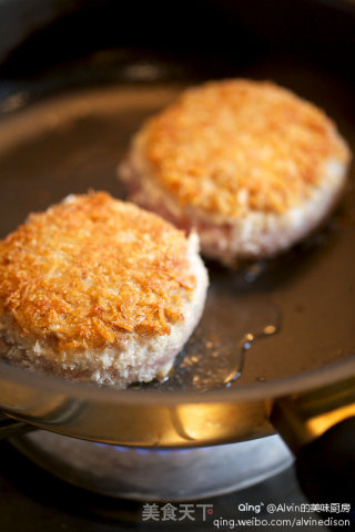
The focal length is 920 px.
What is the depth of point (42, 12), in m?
0.421
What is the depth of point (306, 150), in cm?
37.4
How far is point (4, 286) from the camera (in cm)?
31.4
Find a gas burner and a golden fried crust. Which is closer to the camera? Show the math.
Gas burner: at (155, 466), depth: about 31.0 cm
Golden fried crust: at (241, 146), depth: about 37.6 cm
Compare the depths: 31.0 < 37.6
Closer to the camera: gas burner
